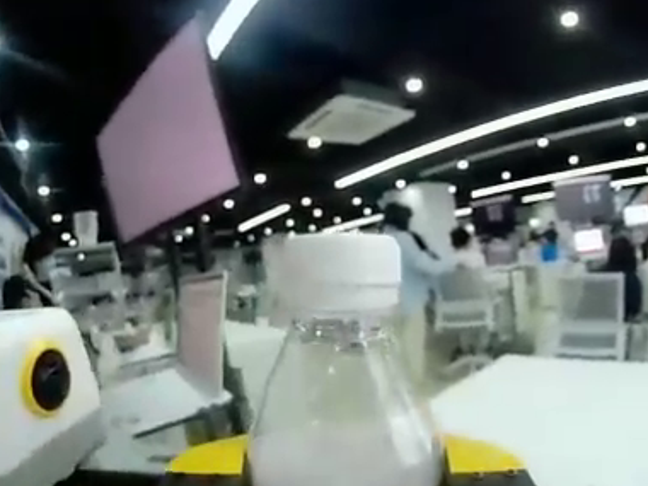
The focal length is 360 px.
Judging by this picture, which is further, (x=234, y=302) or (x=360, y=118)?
(x=234, y=302)

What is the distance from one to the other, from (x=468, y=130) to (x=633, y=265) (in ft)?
9.631

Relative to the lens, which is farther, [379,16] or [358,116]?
[358,116]

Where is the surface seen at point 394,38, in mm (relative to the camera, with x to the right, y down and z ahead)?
(549, -1702, 2604)

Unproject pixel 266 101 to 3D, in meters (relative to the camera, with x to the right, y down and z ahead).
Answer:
(-0.578, -1.427, 3.413)

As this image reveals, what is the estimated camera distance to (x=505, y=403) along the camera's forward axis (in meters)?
0.693

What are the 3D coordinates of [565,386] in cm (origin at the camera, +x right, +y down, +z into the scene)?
(58.6, 33.5, 68.6)

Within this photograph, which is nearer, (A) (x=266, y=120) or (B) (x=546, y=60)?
(B) (x=546, y=60)

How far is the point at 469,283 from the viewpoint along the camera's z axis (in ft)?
8.963

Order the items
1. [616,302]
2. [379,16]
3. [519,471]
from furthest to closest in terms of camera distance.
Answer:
[379,16] → [616,302] → [519,471]

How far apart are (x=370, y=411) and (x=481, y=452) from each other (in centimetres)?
4.0

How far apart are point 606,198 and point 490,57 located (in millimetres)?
1650

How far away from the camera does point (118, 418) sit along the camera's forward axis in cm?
56.7

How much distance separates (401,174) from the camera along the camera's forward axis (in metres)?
5.504

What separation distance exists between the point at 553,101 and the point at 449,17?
180.5 centimetres

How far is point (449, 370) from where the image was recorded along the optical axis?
2.871 meters

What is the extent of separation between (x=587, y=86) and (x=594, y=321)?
9.468 ft

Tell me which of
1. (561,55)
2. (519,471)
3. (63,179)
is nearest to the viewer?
(519,471)

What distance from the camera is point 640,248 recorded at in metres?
1.594

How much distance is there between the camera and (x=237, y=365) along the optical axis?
1.898 m

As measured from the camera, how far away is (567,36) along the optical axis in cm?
226.3

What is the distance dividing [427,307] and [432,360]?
489mm

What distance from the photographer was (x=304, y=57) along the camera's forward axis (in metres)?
2.781
